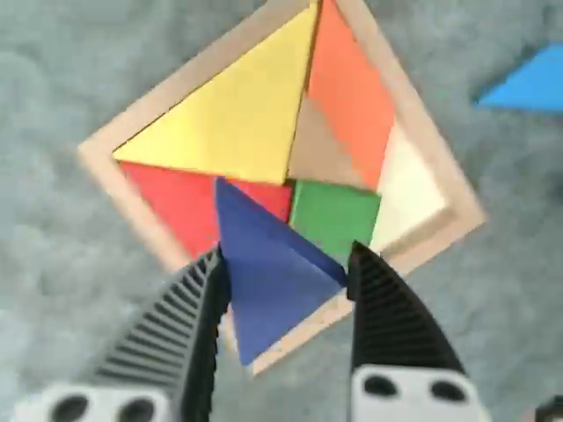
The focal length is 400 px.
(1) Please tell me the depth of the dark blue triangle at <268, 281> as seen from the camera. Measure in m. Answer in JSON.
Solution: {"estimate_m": 0.117}
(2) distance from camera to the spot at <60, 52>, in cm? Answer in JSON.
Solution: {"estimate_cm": 15.6}
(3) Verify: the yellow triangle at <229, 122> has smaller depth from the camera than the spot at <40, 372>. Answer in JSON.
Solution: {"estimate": true}
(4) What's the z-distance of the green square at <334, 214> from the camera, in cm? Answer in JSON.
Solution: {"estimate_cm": 16.0}
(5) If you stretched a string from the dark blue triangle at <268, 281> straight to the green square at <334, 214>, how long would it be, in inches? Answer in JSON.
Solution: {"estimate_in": 2.1}
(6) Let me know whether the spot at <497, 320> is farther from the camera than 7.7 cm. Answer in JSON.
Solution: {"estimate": true}
